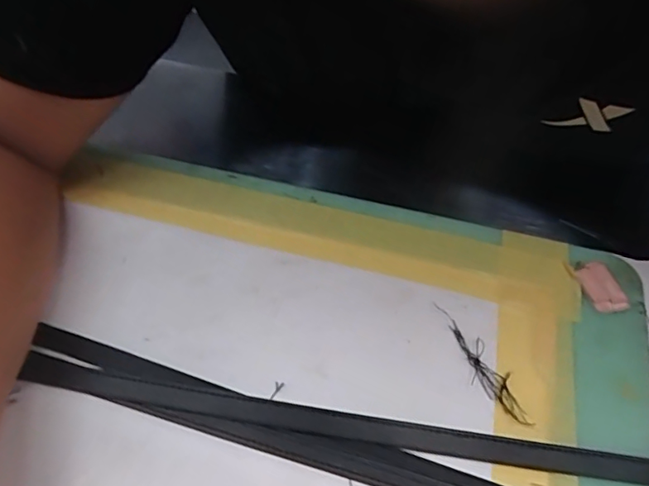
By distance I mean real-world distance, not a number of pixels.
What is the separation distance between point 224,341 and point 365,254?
10.0 centimetres

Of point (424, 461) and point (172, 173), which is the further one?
point (172, 173)

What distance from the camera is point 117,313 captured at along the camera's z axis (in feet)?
0.944

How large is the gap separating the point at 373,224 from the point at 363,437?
0.444ft

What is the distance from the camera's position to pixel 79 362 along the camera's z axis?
259 millimetres

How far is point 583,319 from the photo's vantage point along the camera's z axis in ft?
0.939

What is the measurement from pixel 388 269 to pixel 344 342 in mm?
54

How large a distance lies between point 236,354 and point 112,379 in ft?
0.209

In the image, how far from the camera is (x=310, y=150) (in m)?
0.430

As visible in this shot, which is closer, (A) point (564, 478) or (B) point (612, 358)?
(A) point (564, 478)

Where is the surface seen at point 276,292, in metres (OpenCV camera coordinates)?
(-0.029, 0.029, 0.297)

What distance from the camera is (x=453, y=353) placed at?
0.904 feet

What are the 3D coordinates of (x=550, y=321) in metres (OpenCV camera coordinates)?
(0.129, 0.045, 0.287)

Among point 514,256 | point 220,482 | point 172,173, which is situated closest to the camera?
point 220,482

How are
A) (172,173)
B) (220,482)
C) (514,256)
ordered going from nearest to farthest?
(220,482)
(514,256)
(172,173)

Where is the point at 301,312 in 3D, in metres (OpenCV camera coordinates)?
(-0.013, 0.040, 0.291)

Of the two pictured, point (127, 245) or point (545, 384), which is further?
point (127, 245)

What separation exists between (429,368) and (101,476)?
17.3cm

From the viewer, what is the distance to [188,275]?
30.3 cm

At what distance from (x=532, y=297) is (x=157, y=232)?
23.3 centimetres

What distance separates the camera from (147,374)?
0.256m

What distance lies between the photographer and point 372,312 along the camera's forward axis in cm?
29.0

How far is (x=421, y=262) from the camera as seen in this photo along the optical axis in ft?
1.017
